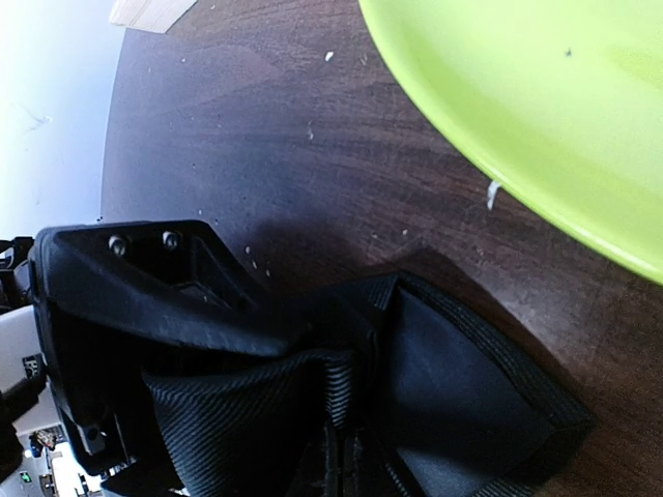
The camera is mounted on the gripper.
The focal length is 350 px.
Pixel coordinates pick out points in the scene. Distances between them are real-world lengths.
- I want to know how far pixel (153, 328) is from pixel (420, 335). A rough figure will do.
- Around 6 cm
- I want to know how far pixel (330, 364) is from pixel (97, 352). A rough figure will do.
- Around 8 cm
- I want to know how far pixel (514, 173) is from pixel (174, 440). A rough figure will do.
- Around 9 cm
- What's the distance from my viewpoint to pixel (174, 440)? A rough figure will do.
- Around 7 cm
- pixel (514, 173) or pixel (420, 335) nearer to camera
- Pixel (514, 173)
